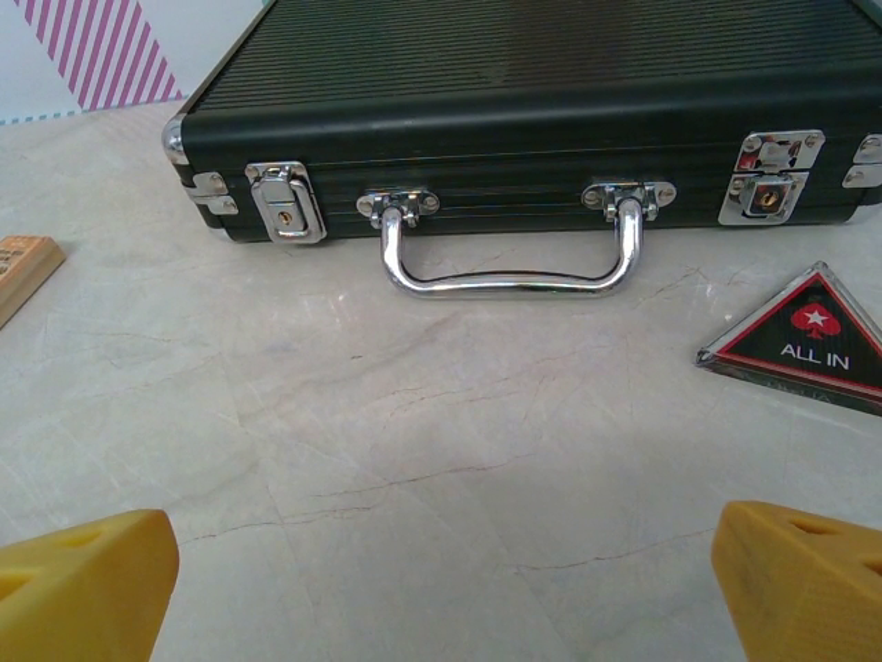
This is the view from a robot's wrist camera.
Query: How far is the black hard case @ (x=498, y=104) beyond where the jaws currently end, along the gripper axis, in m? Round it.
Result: 0.15 m
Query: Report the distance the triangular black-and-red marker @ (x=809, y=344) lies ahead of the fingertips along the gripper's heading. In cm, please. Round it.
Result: 10 cm
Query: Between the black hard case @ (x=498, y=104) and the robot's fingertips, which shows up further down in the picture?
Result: the robot's fingertips
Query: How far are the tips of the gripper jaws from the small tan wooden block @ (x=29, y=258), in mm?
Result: 280 mm
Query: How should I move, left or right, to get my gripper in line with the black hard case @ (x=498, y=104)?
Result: right
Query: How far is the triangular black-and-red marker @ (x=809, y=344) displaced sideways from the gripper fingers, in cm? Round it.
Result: right: 13 cm
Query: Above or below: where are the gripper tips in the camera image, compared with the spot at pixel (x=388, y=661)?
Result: above
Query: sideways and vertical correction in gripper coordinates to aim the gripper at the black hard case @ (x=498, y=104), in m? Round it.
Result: right: 0.02 m, up: 0.06 m
